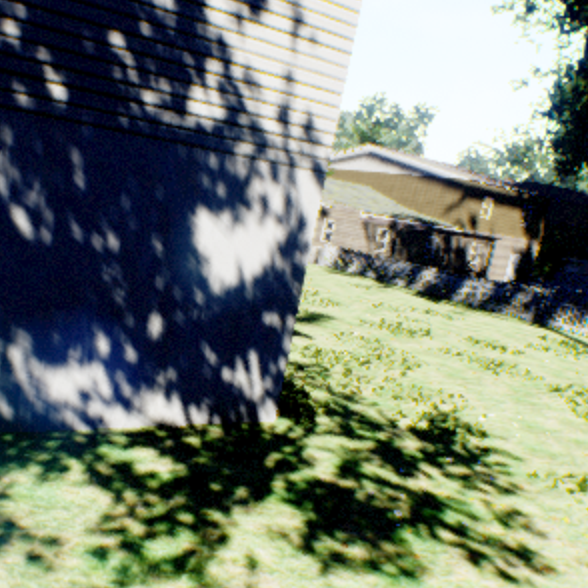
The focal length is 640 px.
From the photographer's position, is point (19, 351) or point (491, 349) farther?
point (491, 349)

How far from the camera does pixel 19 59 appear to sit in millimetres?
5998

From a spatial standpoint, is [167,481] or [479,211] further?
[479,211]

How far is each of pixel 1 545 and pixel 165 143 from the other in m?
4.59

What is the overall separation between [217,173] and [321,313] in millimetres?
12811

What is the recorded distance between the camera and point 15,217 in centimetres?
629

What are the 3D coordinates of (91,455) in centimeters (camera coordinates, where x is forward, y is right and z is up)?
(672, -225, -179)

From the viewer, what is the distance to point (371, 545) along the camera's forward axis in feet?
20.9

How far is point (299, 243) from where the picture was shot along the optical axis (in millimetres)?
8815

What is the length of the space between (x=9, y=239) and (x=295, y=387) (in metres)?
6.09

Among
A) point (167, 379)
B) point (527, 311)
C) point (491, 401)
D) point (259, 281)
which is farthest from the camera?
point (527, 311)

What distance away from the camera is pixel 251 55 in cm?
770

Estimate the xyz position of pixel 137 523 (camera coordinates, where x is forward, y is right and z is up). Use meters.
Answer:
(5.60, -1.44, -2.09)

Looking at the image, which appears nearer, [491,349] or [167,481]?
[167,481]

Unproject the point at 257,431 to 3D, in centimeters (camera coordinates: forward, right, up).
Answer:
(871, -55, -187)

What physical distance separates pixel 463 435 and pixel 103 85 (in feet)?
24.6

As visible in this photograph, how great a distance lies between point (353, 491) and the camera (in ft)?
24.7

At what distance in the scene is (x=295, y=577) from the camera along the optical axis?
5.45m

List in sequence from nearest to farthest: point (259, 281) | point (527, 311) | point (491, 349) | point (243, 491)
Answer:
point (243, 491), point (259, 281), point (491, 349), point (527, 311)

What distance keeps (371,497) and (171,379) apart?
272cm

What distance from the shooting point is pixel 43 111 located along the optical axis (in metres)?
6.26

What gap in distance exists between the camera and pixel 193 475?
6.88 m

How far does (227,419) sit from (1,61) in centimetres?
527
